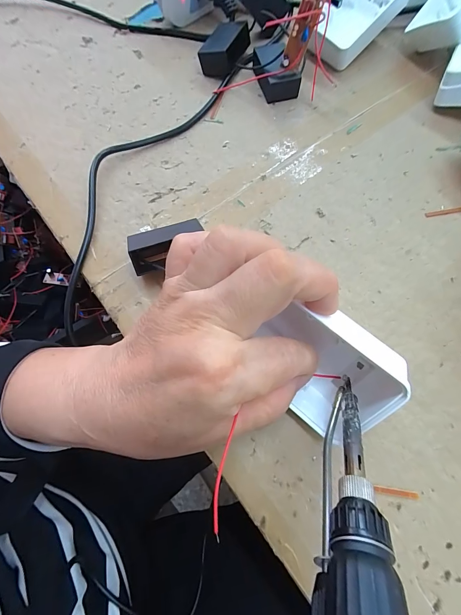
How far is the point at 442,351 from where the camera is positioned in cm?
18.8

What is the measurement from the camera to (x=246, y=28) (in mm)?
269

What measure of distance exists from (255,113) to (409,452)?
0.279m

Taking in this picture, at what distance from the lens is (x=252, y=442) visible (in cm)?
16.9

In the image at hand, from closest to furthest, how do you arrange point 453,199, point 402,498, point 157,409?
point 157,409
point 402,498
point 453,199

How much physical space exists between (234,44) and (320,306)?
0.264 m

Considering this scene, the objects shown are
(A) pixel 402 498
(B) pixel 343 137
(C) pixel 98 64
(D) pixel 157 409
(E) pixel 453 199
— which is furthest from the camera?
(C) pixel 98 64

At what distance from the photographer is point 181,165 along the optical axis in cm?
23.9

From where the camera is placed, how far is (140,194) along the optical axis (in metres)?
0.227

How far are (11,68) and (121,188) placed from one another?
0.595 feet

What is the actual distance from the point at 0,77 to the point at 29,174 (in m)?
0.127

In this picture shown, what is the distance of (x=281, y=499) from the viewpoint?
16.0 cm

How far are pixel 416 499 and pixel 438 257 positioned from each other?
155 millimetres

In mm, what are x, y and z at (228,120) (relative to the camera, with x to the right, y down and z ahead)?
(-2, -160, 258)

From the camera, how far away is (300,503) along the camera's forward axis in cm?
15.9

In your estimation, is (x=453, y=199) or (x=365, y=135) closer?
(x=453, y=199)

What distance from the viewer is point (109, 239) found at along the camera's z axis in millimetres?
215

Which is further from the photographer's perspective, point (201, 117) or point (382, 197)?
point (201, 117)

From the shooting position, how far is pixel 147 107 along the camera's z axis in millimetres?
261

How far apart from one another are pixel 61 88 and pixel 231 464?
330 mm

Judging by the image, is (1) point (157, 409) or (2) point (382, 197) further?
(2) point (382, 197)

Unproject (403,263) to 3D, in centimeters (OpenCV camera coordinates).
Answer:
(12.1, -3.0, 20.9)

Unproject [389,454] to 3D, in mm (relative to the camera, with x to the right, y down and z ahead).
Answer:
(90, 83, 168)
